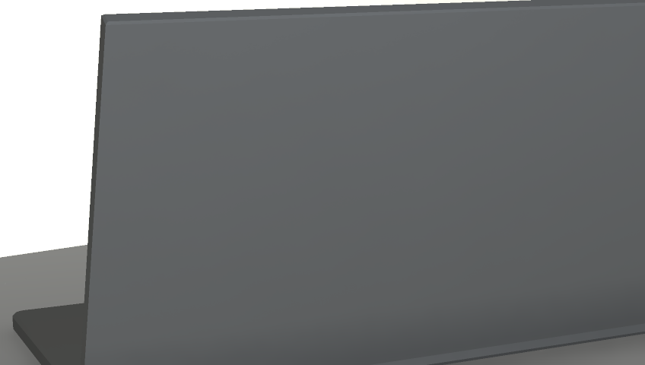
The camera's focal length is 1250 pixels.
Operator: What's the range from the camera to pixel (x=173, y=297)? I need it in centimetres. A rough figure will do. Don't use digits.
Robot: Fifty-eight centimetres
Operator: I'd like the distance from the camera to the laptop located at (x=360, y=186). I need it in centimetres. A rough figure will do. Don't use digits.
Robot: Fifty-nine centimetres
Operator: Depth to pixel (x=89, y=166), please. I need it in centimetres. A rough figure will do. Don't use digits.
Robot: Three hundred nine centimetres
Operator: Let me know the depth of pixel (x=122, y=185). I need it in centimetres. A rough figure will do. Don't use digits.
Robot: Fifty-four centimetres
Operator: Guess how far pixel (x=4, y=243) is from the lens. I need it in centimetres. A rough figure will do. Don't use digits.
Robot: Two hundred ninety-one centimetres
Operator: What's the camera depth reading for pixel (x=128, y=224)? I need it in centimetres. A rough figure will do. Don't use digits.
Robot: Fifty-five centimetres
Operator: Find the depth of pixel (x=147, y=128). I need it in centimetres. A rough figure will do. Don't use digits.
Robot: Fifty-two centimetres
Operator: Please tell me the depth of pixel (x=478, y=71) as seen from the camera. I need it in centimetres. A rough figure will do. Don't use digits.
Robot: Fifty-seven centimetres
